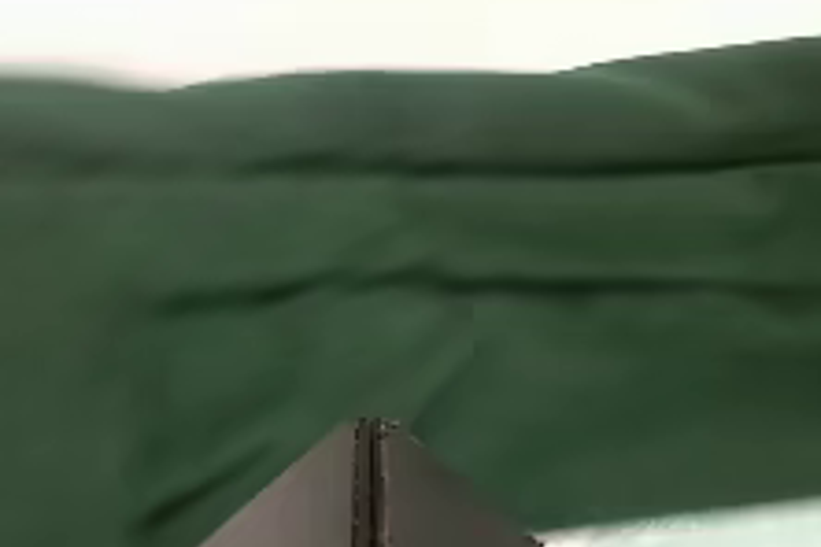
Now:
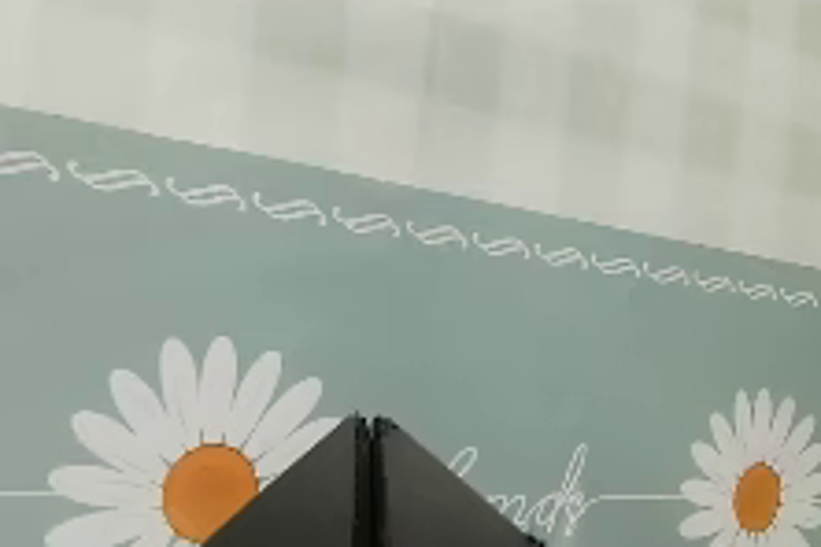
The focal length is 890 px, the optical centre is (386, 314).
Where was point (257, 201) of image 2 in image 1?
out of view
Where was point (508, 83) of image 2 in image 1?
out of view
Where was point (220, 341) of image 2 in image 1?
out of view
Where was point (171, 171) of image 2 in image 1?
out of view
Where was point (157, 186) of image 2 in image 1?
out of view
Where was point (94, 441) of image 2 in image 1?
out of view
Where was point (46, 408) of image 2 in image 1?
out of view
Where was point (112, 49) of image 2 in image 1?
out of view
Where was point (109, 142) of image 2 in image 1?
out of view
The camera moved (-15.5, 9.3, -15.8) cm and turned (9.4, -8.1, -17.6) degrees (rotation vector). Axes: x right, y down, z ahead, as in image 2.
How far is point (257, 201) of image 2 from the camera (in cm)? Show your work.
In image 1: out of view, so can't triangulate
Depth ≈ 34.6 cm
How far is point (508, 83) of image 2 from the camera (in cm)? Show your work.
In image 1: out of view, so can't triangulate
Depth ≈ 40.3 cm
